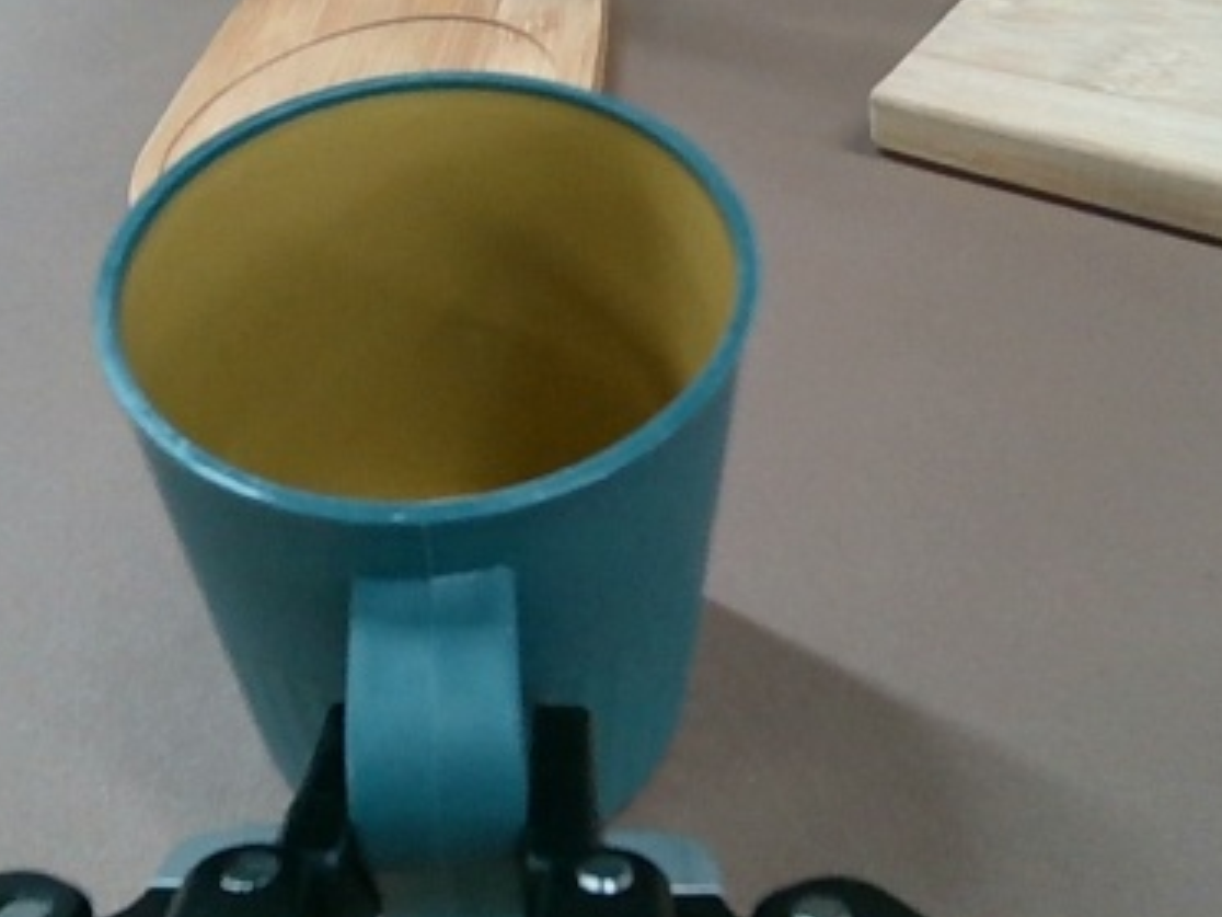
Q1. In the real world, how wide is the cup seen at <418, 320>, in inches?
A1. about 2.9 inches

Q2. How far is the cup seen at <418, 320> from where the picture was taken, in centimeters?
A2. about 20.8 centimeters

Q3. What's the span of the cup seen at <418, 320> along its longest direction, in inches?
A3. about 4.6 inches

